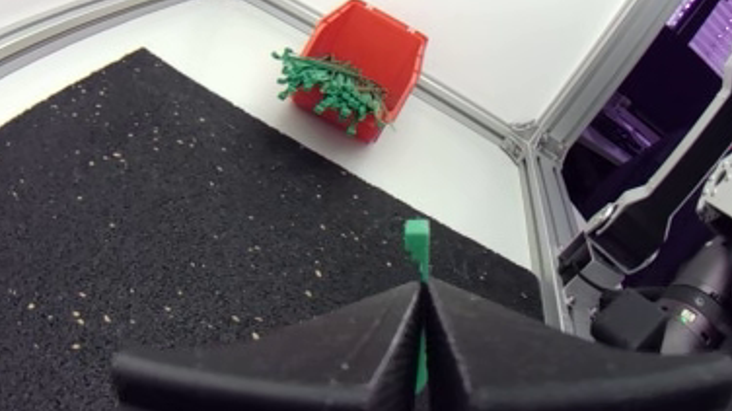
Q: Is the spot at column 82, row 316 further back in the scene than the spot at column 370, row 254?
A: No.
Q: Is the spot at column 649, row 71 out past 30 inches from the camera?
A: Yes.
Q: Can you tell how far the spot at column 265, row 217 is from the camera? [inches]
A: 15.8 inches.
Q: Compute the norm of the vector from the spot at column 649, row 71 to the spot at column 370, row 254. [inches]
A: 69.8 inches.
Q: In this picture, how far from the camera is the spot at column 182, row 250? [inches]
A: 13.0 inches.
Q: Checking: how far is the spot at column 583, row 306 from my camera right now? [inches]
A: 19.0 inches.
Q: Along the viewing direction, how far away is the spot at column 131, row 131? [inches]
A: 15.2 inches.
Q: Tell me the distance between the spot at column 583, row 306 and the spot at column 265, row 217. [inches]
A: 15.0 inches.
